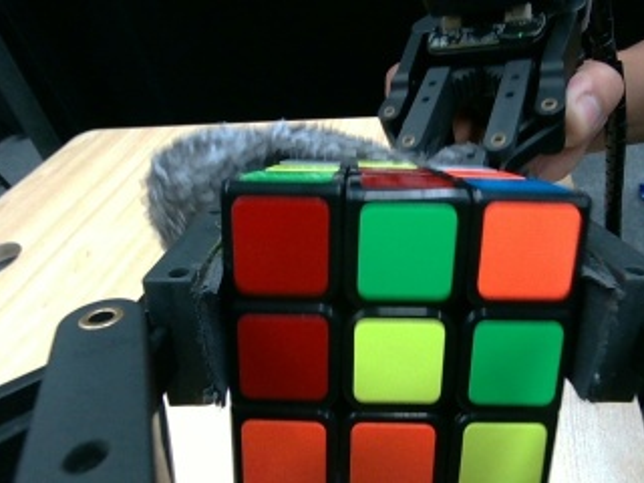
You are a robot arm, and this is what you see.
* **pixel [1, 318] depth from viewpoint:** 14.2 in.
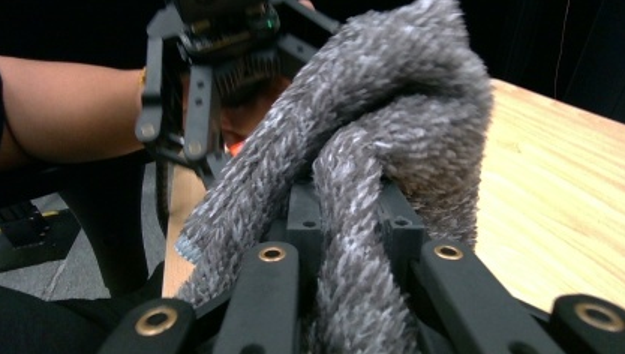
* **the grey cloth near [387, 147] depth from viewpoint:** 3.3 in.
